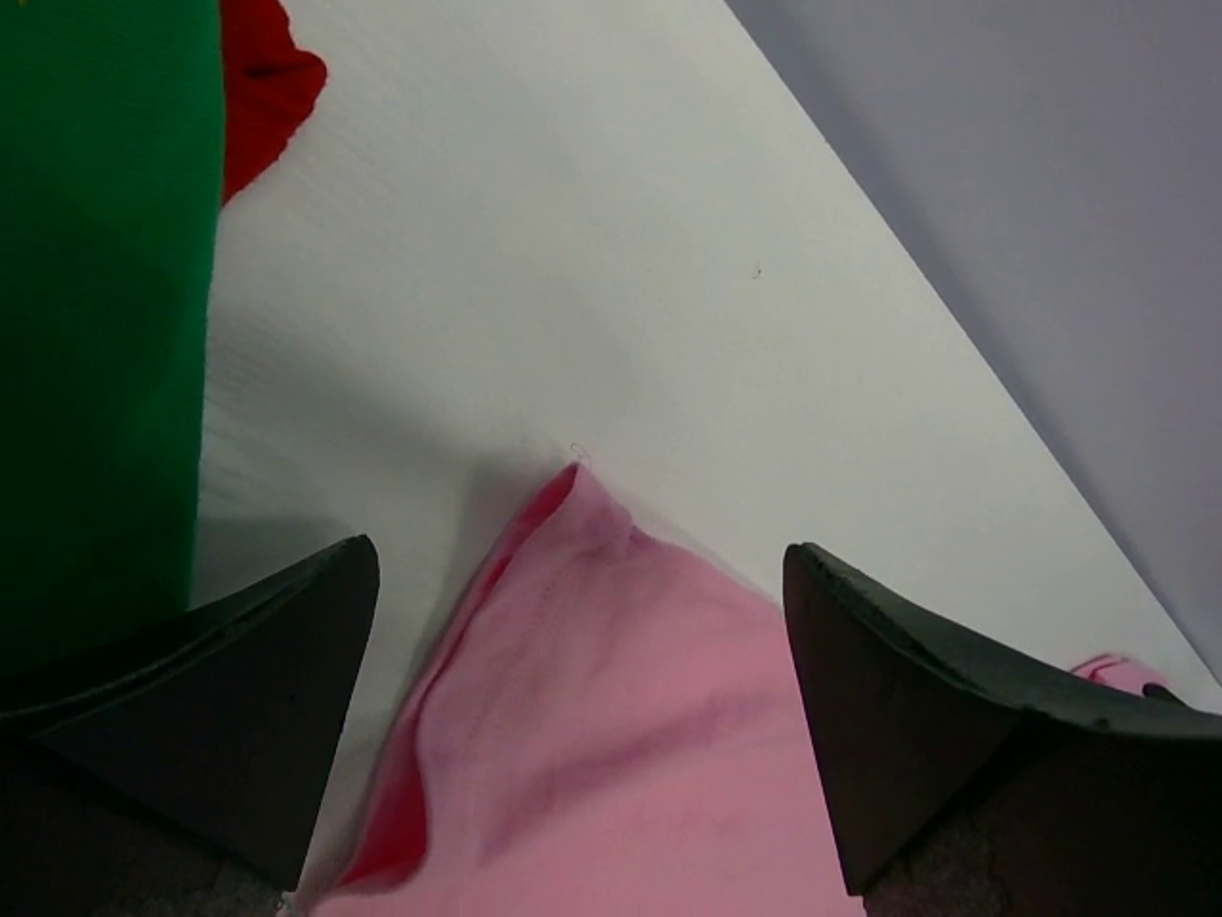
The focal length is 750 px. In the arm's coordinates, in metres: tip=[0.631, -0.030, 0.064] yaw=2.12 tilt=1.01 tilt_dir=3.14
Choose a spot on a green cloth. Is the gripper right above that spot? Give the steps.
Green cloth: at (142, 268)
Where the gripper would land: (485, 529)
Gap right in the image: about -0.075 m
Gap up in the image: about 0.047 m
Image right, in the arm's axes = (cos(yaw), sin(yaw)) = (cos(2.12), sin(2.12)) = (-0.522, 0.853)
Image up, in the arm's axes = (-sin(yaw), cos(yaw)) = (-0.853, -0.522)
Move = gap right * image right + gap up * image up = -0.075 * (-0.522, 0.853) + 0.047 * (-0.853, -0.522) = (-0.001, -0.089) m
New position = tip + move = (0.631, -0.030) + (-0.001, -0.089) = (0.630, -0.119) m
Length of the move = sqrt((-0.001)^2 + (-0.089)^2) = 0.089 m
Lined up (within 0.02 m)? 0.089 >= 0.02, so no
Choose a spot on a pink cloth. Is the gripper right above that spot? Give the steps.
Pink cloth: at (596, 755)
Where the gripper would land: (485, 529)
Gap right in the image: about 0.036 m
Gap up in the image: about -0.068 m
Image right, in the arm's axes = (cos(yaw), sin(yaw)) = (cos(2.12), sin(2.12)) = (-0.522, 0.853)
Image up, in the arm's axes = (-sin(yaw), cos(yaw)) = (-0.853, -0.522)
Move = gap right * image right + gap up * image up = 0.036 * (-0.522, 0.853) + (-0.068) * (-0.853, -0.522) = (0.039, 0.066) m
New position = tip + move = (0.631, -0.030) + (0.039, 0.066) = (0.670, 0.036) m
Length of the move = sqrt(0.039^2 + 0.066^2) = 0.077 m
Lined up (within 0.02 m)? 0.077 >= 0.02, so no
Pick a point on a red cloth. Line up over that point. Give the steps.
Red cloth: at (273, 77)
Where the gripper would land: (485, 529)
Gap right in the image: about -0.053 m
Gap up in the image: about 0.083 m
Image right, in the arm's axes = (cos(yaw), sin(yaw)) = (cos(2.12), sin(2.12)) = (-0.522, 0.853)
Image up, in the arm's axes = (-sin(yaw), cos(yaw)) = (-0.853, -0.522)
Move = gap right * image right + gap up * image up = -0.053 * (-0.522, 0.853) + 0.083 * (-0.853, -0.522) = (-0.043, -0.089) m
New position = tip + move = (0.631, -0.030) + (-0.043, -0.089) = (0.588, -0.119) m
Length of the move = sqrt((-0.043)^2 + (-0.089)^2) = 0.099 m
Lined up before moving (within 0.02 m)? 0.099 >= 0.02, so no
